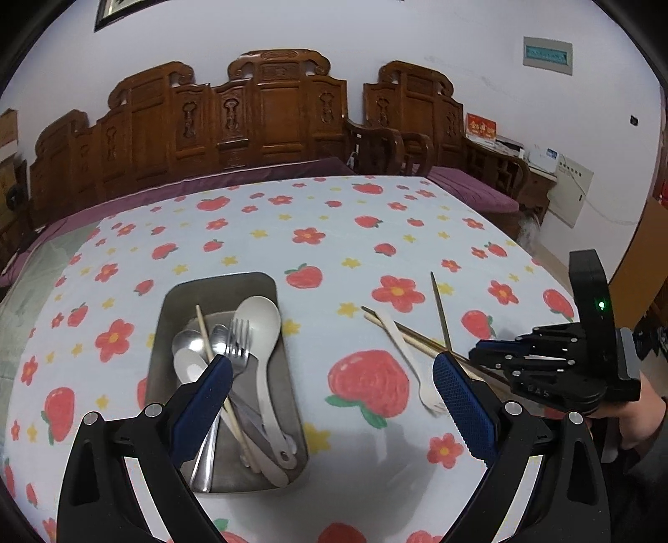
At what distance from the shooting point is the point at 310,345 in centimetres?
26.2

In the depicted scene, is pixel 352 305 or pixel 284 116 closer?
pixel 352 305

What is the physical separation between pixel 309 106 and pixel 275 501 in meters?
1.419

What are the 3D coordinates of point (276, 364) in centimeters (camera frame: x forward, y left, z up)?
(24.0, 5.6, -7.9)

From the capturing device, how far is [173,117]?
2.922 feet

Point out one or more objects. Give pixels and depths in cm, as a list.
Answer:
- big pale spoon [259,322]: 25.1 cm
- tablecloth [292,234]: 42.9 cm
- metal fork [239,341]: 24.3 cm

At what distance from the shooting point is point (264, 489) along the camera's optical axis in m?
0.148

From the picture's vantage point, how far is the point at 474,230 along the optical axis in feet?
1.618

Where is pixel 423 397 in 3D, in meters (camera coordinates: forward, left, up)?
(0.218, -0.086, -0.108)

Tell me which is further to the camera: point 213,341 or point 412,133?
point 412,133

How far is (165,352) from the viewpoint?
7.89 inches

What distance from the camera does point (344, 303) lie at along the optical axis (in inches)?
12.28

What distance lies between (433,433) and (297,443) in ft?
0.395

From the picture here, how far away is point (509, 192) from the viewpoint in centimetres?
108.7

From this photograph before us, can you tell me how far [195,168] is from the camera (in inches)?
41.29

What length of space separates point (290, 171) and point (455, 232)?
809 millimetres

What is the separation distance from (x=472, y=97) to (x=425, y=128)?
509mm

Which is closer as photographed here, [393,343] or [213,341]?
[213,341]
